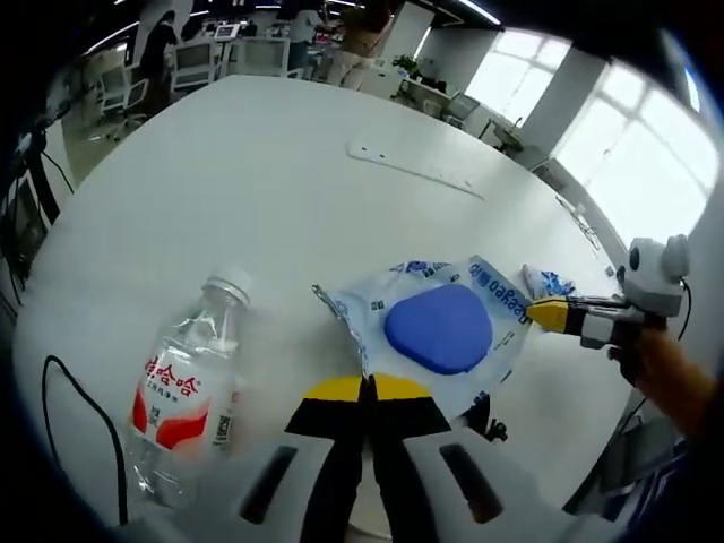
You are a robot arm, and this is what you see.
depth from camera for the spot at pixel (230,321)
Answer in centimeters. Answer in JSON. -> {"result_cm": 12.0}
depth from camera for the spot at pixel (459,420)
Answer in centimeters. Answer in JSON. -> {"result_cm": 14.3}
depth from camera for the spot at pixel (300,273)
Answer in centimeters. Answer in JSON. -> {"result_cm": 19.6}
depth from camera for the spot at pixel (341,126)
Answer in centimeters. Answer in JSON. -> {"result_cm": 42.3}
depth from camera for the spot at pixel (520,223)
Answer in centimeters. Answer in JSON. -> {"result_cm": 45.3}
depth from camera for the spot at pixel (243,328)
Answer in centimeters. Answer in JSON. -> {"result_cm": 15.1}
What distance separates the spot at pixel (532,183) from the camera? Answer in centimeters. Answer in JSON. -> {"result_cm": 84.7}
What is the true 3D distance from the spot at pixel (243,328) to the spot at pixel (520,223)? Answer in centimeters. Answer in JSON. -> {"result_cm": 55.0}
